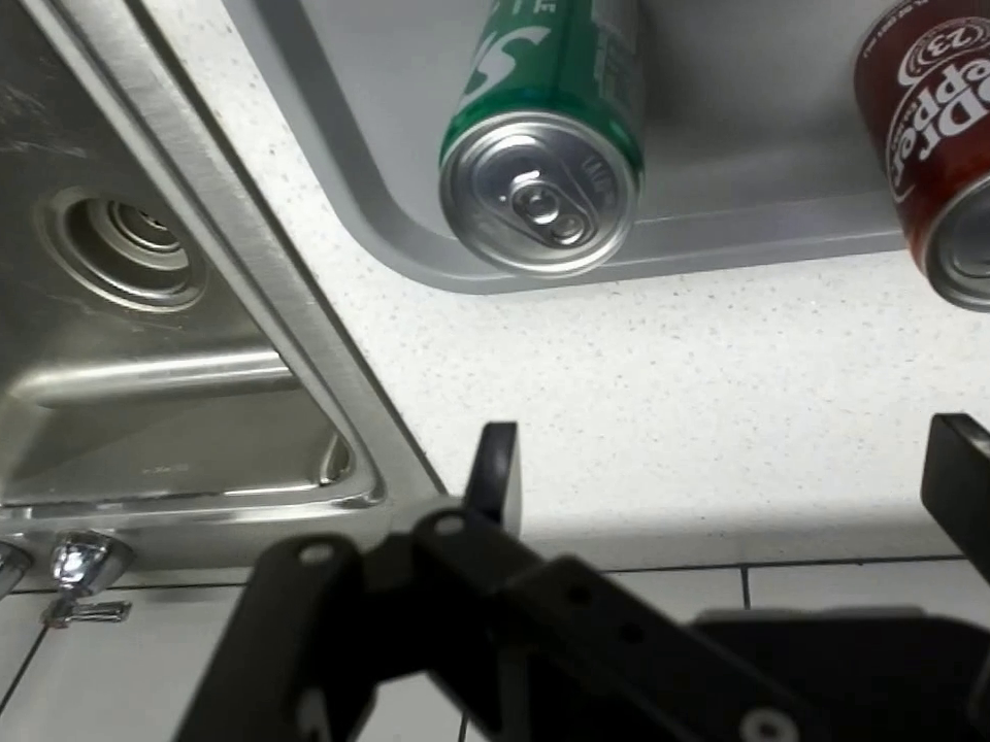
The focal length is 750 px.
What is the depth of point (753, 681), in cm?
7.4
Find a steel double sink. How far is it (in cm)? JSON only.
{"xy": [266, 278], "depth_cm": 37.5}
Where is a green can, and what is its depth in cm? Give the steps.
Location: (545, 166)
Edges: (442, 139), (638, 139)
Size in pixels = 638 - 442 = 196 px
Real size ~ 5.0 cm
Distance = focal length * real size / size in pixels = 750 * 5.0 / 196 = 19.1 cm
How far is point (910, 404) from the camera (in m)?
0.42
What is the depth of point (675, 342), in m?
0.39
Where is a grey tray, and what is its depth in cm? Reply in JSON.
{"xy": [738, 145], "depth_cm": 30.2}
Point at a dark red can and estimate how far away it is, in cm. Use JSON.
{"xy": [988, 135], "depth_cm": 19.6}
